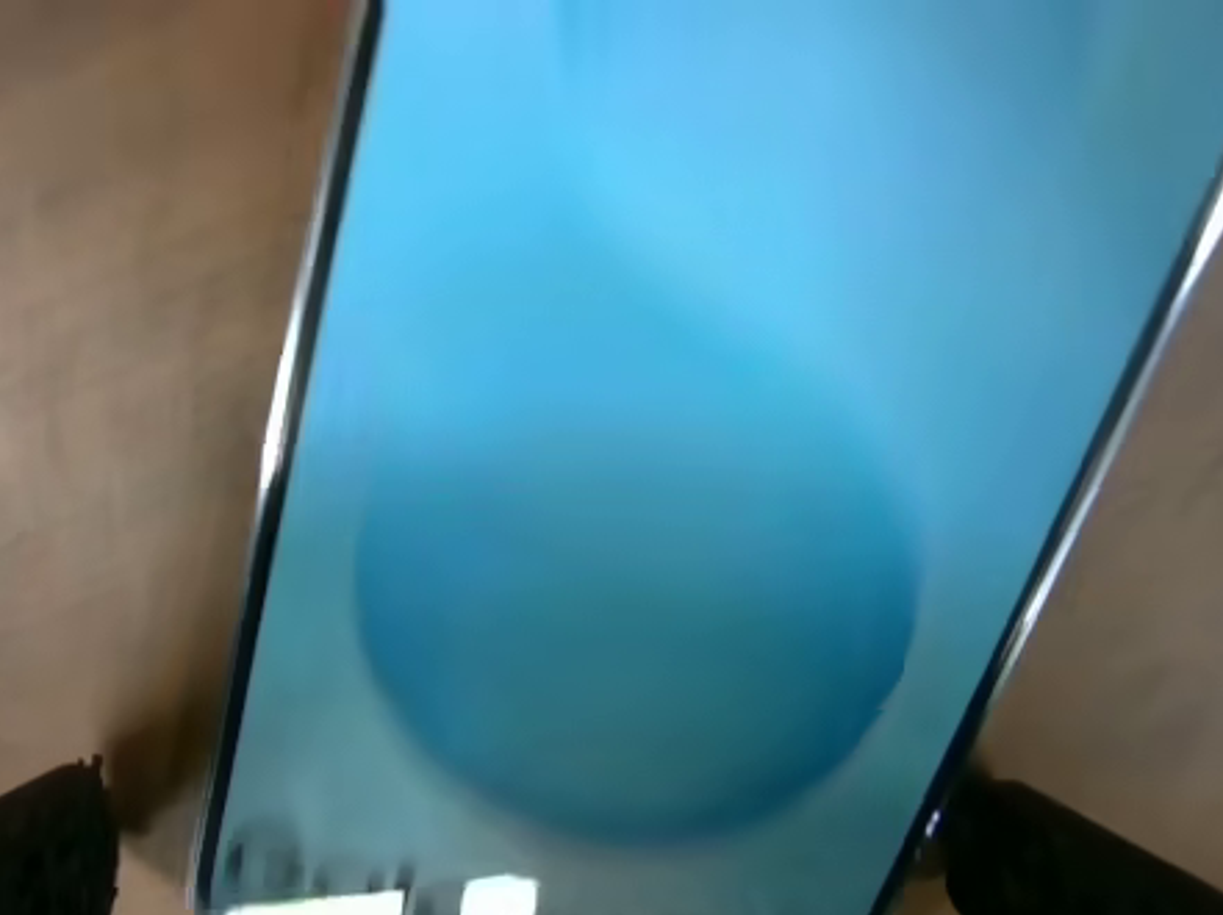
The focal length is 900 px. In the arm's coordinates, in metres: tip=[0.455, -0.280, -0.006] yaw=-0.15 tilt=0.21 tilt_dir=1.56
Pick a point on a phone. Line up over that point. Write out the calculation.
Phone: pixel (755, 262)
Where the gripper would land: (541, 821)
Offset right in the picture ≈ 0.018 m
Offset up in the picture ≈ 0.057 m
Picture right, in the arm's axes = (cos(yaw), sin(yaw)) = (cos(-0.15), sin(-0.15)) = (0.989, -0.149)
Picture up, in the arm's axes = (-sin(yaw), cos(yaw)) = (0.149, 0.989)
Move = offset right · picture right + offset up · picture up = 0.018 · (0.989, -0.149) + 0.057 · (0.149, 0.989) = (0.026, 0.054) m
New position = tip + move = (0.455, -0.280) + (0.026, 0.054) = (0.481, -0.226) m
Distance to move = √(0.026² + 0.054²) = 0.060 m
Already lined up (within 0.02 m)? 0.060 ≥ 0.02, so no
